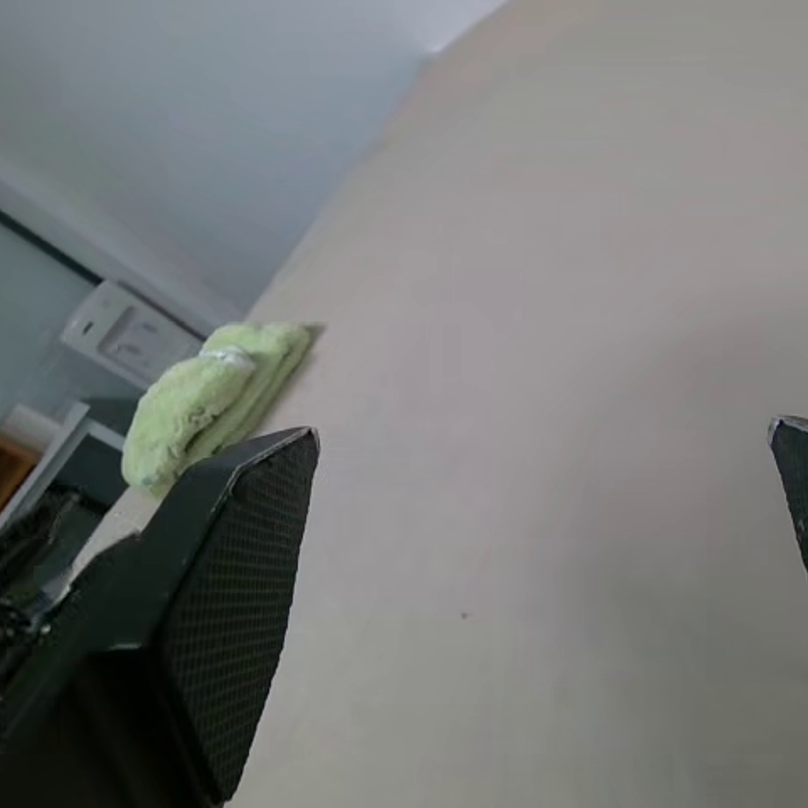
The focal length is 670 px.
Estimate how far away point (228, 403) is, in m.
0.501
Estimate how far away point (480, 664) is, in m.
0.190
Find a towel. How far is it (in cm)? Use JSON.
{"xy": [206, 404], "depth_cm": 49.2}
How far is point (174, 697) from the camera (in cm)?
5.8
